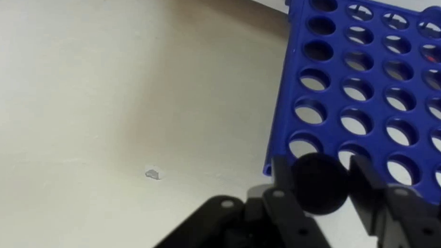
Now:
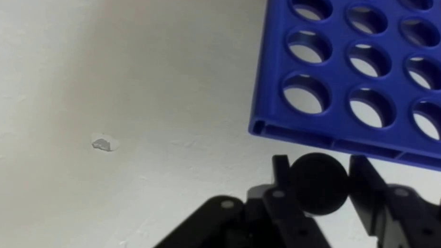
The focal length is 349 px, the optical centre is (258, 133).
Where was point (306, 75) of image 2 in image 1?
[307, 133]
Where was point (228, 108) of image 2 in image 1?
[251, 147]
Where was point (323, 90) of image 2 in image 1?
[319, 144]
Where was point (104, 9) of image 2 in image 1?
[158, 66]
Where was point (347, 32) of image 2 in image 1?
[341, 99]
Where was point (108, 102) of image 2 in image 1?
[158, 141]
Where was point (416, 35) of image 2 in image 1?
[399, 100]
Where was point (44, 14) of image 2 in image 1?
[114, 71]
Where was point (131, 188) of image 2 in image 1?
[173, 210]
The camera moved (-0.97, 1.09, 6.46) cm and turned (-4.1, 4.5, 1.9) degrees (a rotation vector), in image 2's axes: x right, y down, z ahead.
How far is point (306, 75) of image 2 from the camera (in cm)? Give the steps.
In image 1: (307, 133)
Lens distortion: small
Without the rotation = (307, 133) rotated by (4.1, -4.5, -1.9) degrees = (279, 107)
Shift in y = 107 - 75 = 32 px
Pixels from centre = 107 - 133 = -26 px
Depth = (focal length · move down - pixels from centre · move ahead) / shift = (349 · 1.09 - (-26) · 6.46) / 32 = (380.41 - (-167.96)) / 32 = 548.37 / 32 = 17.1 cm
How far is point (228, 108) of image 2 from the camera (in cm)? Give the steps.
In image 1: (251, 147)
Lens distortion: small
Without the rotation = (251, 147) rotated by (4.1, -4.5, -1.9) degrees = (224, 123)
Shift in y = 123 - 108 = 15 px
Pixels from centre = 123 - 133 = -10 px
Depth = (focal length · move down - pixels from centre · move ahead) / shift = (349 · 1.09 - (-10) · 6.46) / 15 = (380.41 - (-64.6)) / 15 = 445.01 / 15 = 29.7 cm
